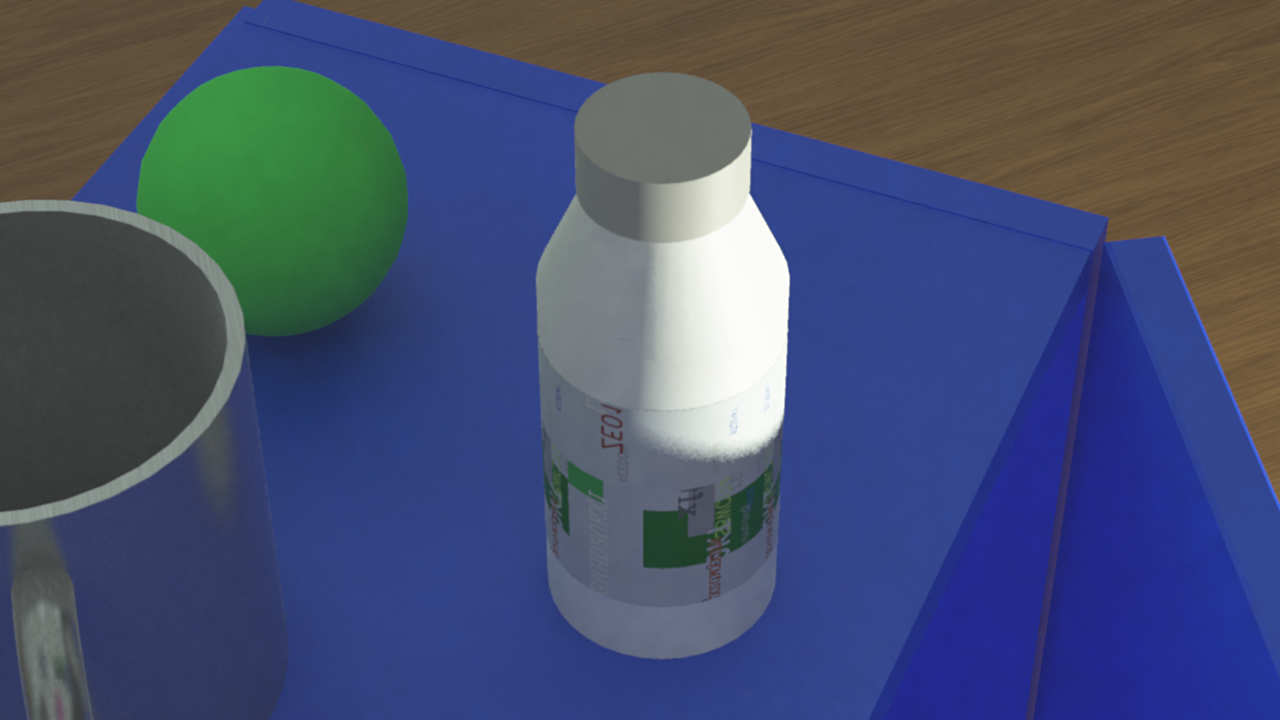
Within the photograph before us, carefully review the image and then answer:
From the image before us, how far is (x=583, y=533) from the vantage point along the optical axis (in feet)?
1.69

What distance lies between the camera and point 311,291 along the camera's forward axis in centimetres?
56.7

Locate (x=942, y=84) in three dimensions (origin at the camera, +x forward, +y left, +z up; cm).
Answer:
(159.7, -17.4, 15.9)

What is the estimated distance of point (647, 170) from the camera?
18.14 inches

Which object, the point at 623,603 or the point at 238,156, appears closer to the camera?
the point at 623,603

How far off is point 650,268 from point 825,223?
0.516 feet

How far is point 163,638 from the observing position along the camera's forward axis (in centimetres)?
47.7

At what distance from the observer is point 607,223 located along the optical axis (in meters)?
0.47

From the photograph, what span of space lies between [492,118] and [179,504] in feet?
0.69

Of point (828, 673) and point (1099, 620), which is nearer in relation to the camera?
point (828, 673)

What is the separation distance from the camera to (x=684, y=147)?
46.5 cm

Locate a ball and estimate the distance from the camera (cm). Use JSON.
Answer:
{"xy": [281, 193], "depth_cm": 55.7}

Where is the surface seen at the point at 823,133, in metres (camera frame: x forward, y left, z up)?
(1.565, -0.104, 0.128)

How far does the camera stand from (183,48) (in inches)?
63.95

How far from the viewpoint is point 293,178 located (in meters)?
0.56

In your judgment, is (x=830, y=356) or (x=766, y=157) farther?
(x=766, y=157)

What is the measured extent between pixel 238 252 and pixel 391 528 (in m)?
0.06

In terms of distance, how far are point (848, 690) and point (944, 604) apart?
19.0 cm
